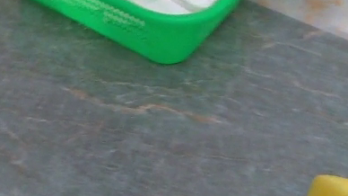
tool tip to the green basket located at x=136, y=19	12 in.
